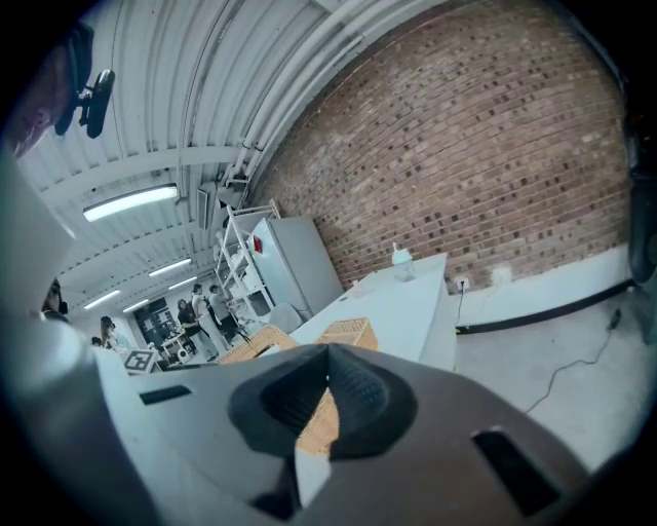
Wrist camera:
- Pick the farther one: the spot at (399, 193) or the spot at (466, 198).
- the spot at (399, 193)
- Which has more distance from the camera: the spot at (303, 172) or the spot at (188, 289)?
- the spot at (188, 289)
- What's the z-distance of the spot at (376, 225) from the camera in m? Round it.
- 1.2m
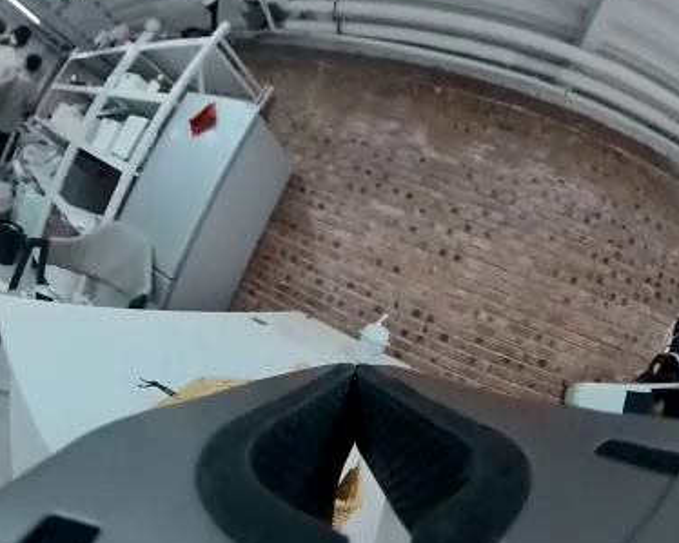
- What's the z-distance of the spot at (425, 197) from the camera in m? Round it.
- 1.4m
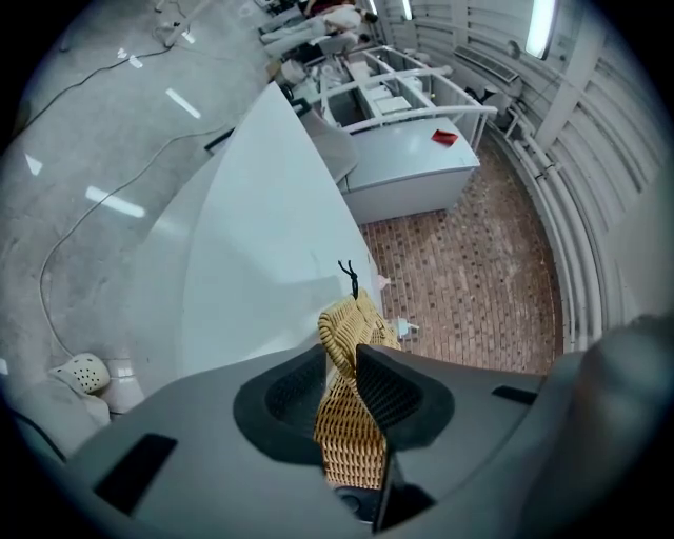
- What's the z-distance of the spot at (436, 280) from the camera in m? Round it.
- 1.2m
